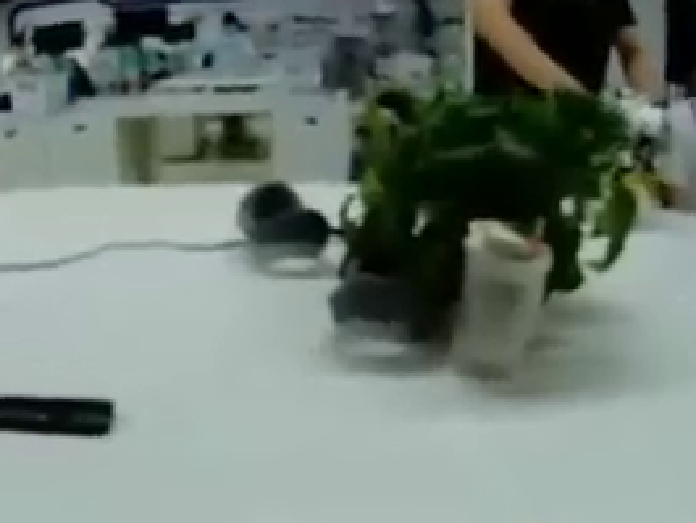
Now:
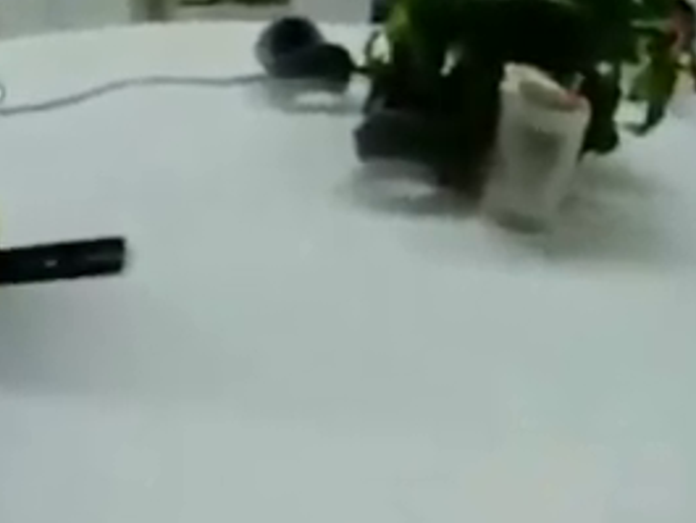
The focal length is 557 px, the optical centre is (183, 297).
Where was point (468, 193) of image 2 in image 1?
[439, 346]
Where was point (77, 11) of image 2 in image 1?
[67, 167]
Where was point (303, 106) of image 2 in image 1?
[281, 271]
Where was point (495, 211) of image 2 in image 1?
[463, 362]
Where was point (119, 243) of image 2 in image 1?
[107, 406]
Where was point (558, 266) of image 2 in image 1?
[526, 408]
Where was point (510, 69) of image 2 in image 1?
[474, 226]
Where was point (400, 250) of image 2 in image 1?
[373, 408]
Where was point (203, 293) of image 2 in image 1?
[185, 454]
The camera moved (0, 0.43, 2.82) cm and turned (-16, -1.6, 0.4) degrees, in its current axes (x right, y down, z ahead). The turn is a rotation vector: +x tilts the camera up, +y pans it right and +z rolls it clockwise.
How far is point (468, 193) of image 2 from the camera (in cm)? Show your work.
Same point in image 1: (439, 346)
Lens distortion: too large to triangulate
Estimated depth ≈ 48.8 cm
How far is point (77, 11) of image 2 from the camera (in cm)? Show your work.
Same point in image 1: (67, 167)
Lens distortion: too large to triangulate
Estimated depth ≈ 246.4 cm
